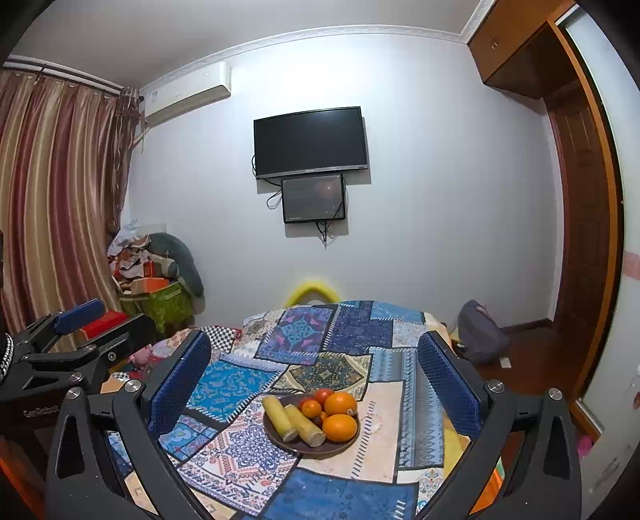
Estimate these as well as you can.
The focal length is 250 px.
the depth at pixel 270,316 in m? 0.97
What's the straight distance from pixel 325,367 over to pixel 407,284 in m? 1.13
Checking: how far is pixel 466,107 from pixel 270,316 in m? 1.89
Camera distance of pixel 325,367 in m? 0.65
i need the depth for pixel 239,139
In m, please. 1.57
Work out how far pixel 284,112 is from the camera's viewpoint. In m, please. 1.48
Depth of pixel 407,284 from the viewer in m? 1.59
